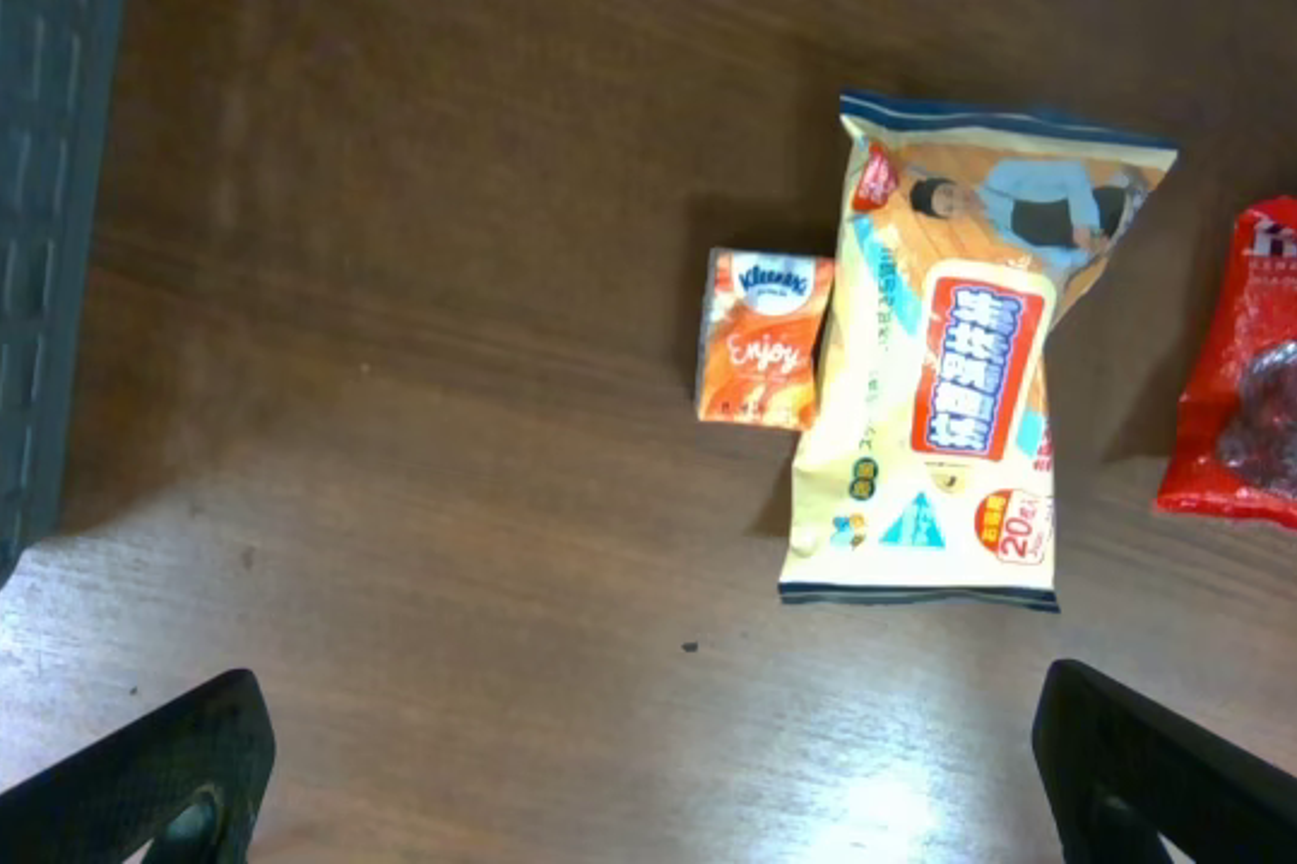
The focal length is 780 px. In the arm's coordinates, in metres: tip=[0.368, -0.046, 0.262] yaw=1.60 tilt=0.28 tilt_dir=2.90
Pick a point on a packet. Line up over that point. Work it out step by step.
Packet: at (997, 198)
Where the gripper would land: (612, 396)
Error right in the image ≈ 0.161 m
Error up in the image ≈ 0.089 m
Image right, in the arm's axes = (cos(yaw), sin(yaw)) = (cos(1.60), sin(1.60)) = (-0.029, 1.000)
Image up, in the arm's axes = (-sin(yaw), cos(yaw)) = (-1.000, -0.029)
Move = error right × image right + error up × image up = 0.161 × (-0.029, 1.000) + 0.089 × (-1.000, -0.029) = (-0.094, 0.158) m
Target = tip + move = (0.368, -0.046) + (-0.094, 0.158) = (0.274, 0.112) m
Distance to move = √((-0.094)² + 0.158²) = 0.184 m
Lined up to begin with (within 0.02 m)? 0.184 ≥ 0.02, so no
